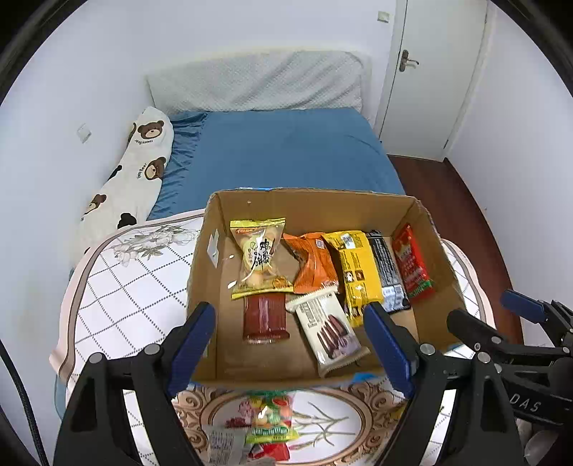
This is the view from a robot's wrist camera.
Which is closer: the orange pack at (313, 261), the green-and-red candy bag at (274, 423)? The green-and-red candy bag.
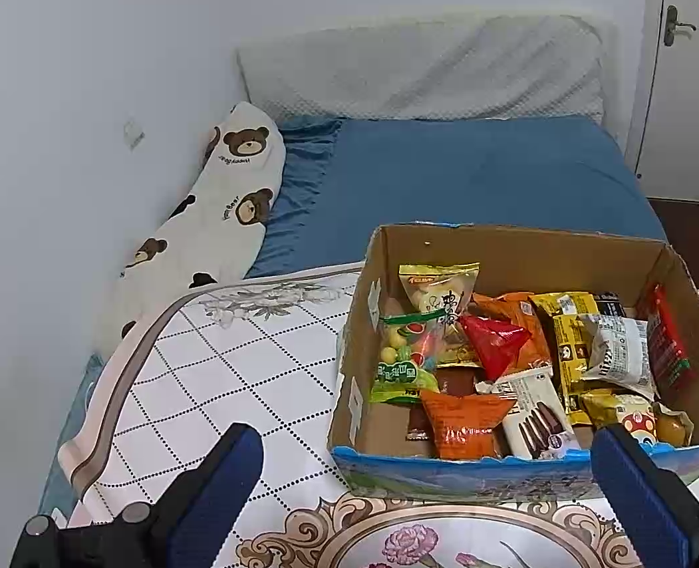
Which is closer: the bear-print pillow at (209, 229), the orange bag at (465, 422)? The orange bag.
